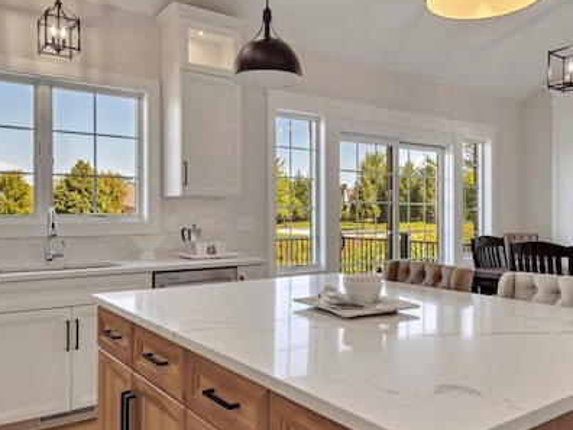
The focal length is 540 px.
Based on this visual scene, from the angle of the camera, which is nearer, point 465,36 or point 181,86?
point 181,86

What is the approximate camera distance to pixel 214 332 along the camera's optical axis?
1.51 metres

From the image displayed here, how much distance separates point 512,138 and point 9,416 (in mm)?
5857

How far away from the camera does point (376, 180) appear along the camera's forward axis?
17.6ft

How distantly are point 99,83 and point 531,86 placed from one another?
193 inches

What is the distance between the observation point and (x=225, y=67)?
404 centimetres

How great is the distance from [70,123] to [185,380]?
2772mm

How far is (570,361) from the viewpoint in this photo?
46.8 inches

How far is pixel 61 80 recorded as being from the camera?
3.64 metres

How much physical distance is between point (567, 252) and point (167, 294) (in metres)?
2.81

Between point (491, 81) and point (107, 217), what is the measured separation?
440cm

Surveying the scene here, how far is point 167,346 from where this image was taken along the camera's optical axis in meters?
1.62

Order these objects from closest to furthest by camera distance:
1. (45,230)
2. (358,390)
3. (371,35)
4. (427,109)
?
(358,390) → (45,230) → (371,35) → (427,109)

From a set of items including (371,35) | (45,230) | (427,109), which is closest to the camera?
(45,230)

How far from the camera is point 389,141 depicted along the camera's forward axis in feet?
17.9

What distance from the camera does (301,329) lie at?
1.54 m

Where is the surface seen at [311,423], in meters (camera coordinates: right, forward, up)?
(0.05, 1.03, -0.39)

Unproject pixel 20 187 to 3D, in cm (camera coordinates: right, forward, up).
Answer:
(-174, 357, 18)

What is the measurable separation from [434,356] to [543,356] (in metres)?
0.24

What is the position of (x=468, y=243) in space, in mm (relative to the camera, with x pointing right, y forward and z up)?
(2067, 6141, -326)

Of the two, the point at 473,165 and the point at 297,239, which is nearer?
the point at 297,239

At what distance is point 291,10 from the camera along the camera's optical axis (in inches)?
167

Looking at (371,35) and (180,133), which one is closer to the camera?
(180,133)
